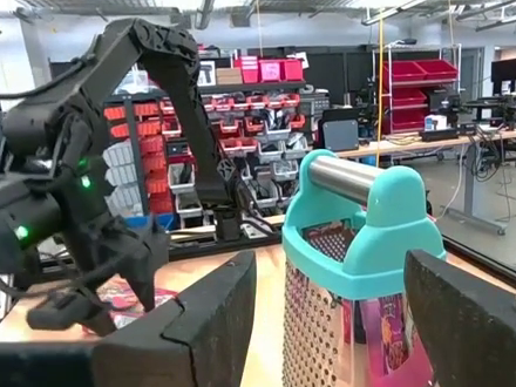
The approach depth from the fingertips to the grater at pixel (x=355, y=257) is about 0.086 m.
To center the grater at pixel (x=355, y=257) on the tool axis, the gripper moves 0.024 m right and 0.045 m down.
